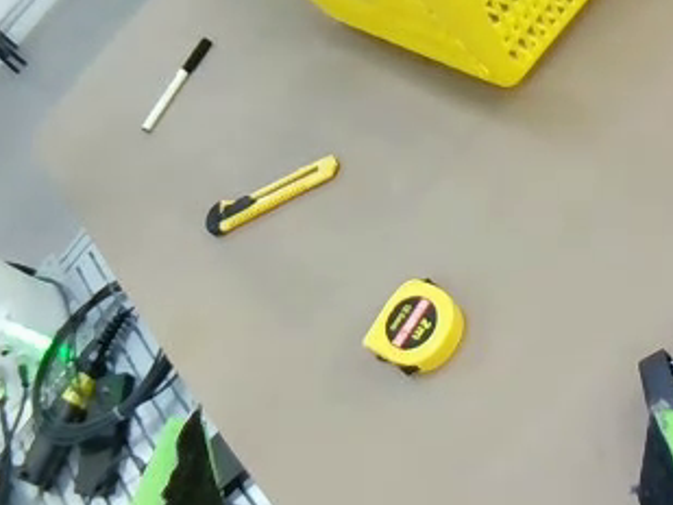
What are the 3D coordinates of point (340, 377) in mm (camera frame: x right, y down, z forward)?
(2, 90, 567)

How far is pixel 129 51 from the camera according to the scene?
1060 millimetres

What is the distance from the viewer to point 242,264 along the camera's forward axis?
2.268 feet

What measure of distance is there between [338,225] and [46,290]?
61.6 cm

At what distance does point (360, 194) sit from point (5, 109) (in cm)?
377.8

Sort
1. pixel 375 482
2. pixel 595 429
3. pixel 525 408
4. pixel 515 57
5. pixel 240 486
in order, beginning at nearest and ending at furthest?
pixel 595 429, pixel 525 408, pixel 375 482, pixel 515 57, pixel 240 486

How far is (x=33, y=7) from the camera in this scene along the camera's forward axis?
13.920 ft

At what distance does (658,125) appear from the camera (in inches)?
20.09

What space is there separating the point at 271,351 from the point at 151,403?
325 mm

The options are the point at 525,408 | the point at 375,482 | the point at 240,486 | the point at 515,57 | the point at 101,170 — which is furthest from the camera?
the point at 101,170

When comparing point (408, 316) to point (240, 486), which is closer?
point (408, 316)

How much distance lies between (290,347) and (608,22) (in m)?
0.357

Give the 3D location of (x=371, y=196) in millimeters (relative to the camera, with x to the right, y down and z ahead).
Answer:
(28, -45, 641)

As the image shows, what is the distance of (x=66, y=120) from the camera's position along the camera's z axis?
107.1 centimetres

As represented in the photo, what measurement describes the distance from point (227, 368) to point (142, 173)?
32.3 cm

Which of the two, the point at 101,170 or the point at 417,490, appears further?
the point at 101,170

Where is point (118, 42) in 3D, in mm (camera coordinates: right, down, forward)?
(-323, -300, 1099)

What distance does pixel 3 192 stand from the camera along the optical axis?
3368mm

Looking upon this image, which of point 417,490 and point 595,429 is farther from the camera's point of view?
point 417,490

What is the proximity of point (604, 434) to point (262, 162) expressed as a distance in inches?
17.01

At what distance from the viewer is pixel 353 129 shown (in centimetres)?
69.6

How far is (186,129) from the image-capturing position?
0.863 metres

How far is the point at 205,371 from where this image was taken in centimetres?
65.2
